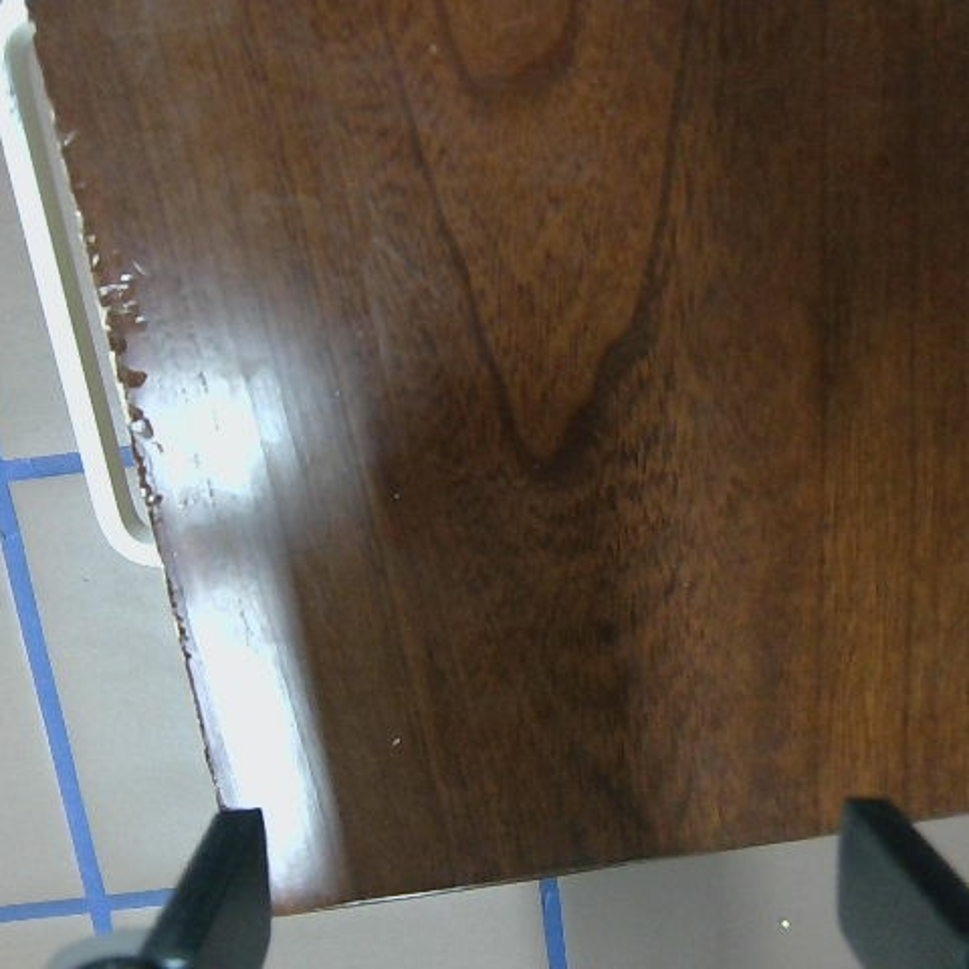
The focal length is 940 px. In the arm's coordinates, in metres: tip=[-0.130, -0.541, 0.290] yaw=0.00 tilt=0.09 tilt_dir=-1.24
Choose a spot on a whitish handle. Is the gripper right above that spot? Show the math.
Whitish handle: at (67, 301)
Going straight down, the gripper lands at: (514, 645)
Error right in the picture ~ -0.128 m
Error up in the picture ~ 0.091 m
Picture right, in the arm's axes = (cos(yaw), sin(yaw)) = (cos(0.00), sin(0.00)) = (1.000, 0.000)
Picture up, in the arm's axes = (-sin(yaw), cos(yaw)) = (0.000, 1.000)
Move = error right * picture right + error up * picture up = -0.128 * (1.000, 0.000) + 0.091 * (0.000, 1.000) = (-0.128, 0.091) m
Goal = tip + move = (-0.130, -0.541) + (-0.128, 0.091) = (-0.258, -0.450) m
Length of the move = sqrt((-0.128)**2 + 0.091**2) = 0.157 m
Lined up (within 0.02 m)? 0.157 >= 0.02, so no
